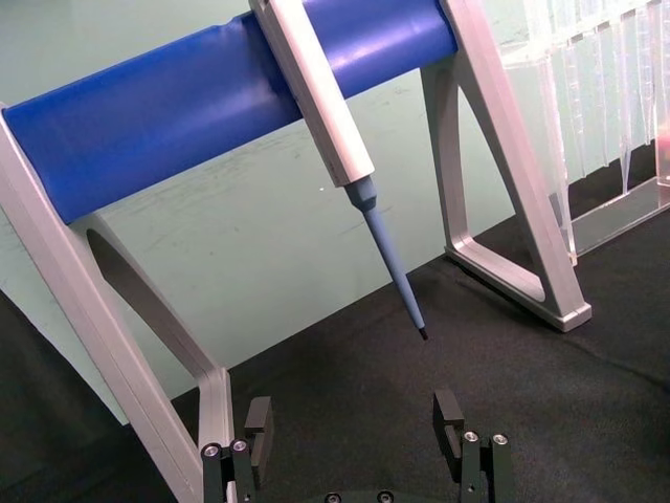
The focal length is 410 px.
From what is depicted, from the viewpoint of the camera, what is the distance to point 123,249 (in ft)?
0.971

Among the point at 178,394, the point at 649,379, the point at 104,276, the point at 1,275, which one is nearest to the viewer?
the point at 649,379

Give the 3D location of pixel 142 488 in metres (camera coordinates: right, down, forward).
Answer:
(-0.150, 0.188, 0.316)

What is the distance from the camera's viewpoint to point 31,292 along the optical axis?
59.0cm

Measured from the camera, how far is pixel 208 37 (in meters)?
0.233

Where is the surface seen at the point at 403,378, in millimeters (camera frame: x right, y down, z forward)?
(50, 101, 311)

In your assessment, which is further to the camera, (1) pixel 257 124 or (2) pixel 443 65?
(2) pixel 443 65

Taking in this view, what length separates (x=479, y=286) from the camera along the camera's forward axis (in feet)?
1.216

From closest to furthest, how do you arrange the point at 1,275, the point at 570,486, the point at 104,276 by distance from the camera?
the point at 570,486, the point at 104,276, the point at 1,275

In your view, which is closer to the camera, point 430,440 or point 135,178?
point 135,178

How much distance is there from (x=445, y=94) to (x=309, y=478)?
29.1 centimetres

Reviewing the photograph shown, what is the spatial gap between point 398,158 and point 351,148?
501 millimetres

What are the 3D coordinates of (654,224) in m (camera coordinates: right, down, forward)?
(0.272, -0.017, 0.349)

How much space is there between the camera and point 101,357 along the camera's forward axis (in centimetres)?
22.8

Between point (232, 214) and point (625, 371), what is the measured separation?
54.7cm

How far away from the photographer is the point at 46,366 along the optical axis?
523 mm

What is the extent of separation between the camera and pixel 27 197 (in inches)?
8.56

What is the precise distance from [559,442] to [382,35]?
254 mm

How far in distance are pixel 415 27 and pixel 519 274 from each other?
0.211 m

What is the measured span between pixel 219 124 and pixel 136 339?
54.6 cm

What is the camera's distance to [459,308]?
35.6cm

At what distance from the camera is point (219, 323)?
71.0 centimetres

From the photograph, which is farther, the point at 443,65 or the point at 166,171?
the point at 443,65
